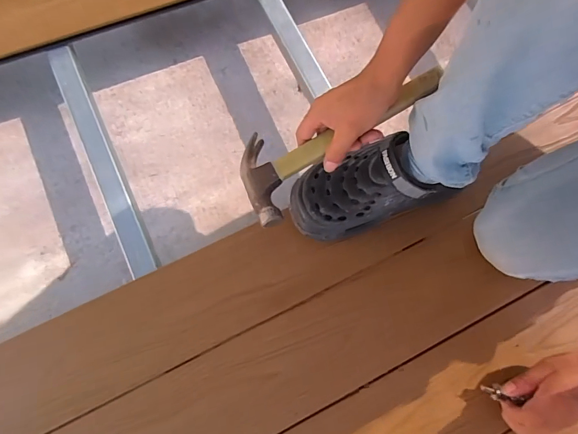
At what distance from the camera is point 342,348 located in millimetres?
536

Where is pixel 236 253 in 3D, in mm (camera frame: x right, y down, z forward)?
(-81, 57, 564)

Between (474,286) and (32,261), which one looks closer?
(474,286)

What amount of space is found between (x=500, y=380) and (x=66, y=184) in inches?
32.54

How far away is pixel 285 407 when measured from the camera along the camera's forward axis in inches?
20.20

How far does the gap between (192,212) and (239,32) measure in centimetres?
41.9

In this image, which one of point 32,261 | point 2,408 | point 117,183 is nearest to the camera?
point 2,408

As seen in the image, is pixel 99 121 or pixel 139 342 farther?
pixel 99 121

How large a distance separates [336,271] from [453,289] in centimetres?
17.7

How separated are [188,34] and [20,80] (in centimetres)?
35.4

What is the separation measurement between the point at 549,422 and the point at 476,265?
0.210 metres

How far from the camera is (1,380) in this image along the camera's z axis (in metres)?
0.493

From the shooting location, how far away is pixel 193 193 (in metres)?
0.738

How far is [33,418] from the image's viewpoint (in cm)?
49.3

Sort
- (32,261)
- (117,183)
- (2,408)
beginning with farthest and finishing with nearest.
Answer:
1. (32,261)
2. (117,183)
3. (2,408)

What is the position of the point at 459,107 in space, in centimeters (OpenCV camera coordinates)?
(15.7, -10.1, 33.8)

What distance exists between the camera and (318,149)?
0.474 meters

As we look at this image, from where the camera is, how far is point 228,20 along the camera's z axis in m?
0.825

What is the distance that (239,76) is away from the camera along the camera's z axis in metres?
0.792

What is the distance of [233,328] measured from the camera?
53.5 centimetres

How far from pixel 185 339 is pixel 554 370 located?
0.489m

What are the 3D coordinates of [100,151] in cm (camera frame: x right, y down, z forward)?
(-32.3, -11.1, 62.8)

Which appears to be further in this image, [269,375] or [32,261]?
[32,261]
